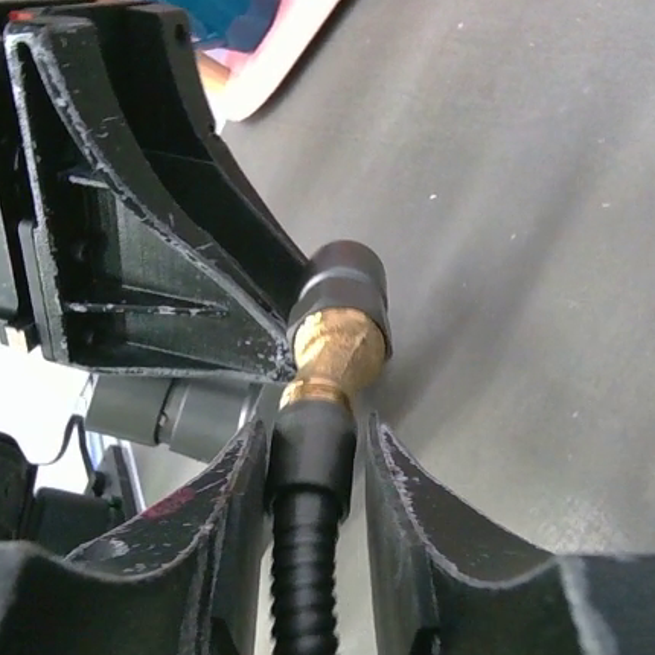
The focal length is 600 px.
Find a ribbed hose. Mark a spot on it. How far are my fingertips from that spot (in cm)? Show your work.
Where the fingertips would meet: pixel (320, 435), depth ≈ 14.9 cm
Ribbed hose: pixel (306, 515), depth ≈ 12.6 cm
Ahead = object depth - fingertip depth = 12.6 - 14.9 = -2.3 cm
Right of the fingertips ≈ -0.2 cm
Down from the fingertips ≈ 1.4 cm
Distance = √(ahead² + right² + down²) = √((-2.3)² + (-0.2)² + 1.4²) = 2.7 cm
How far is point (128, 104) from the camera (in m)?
0.20
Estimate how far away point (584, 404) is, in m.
0.19
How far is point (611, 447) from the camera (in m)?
0.18
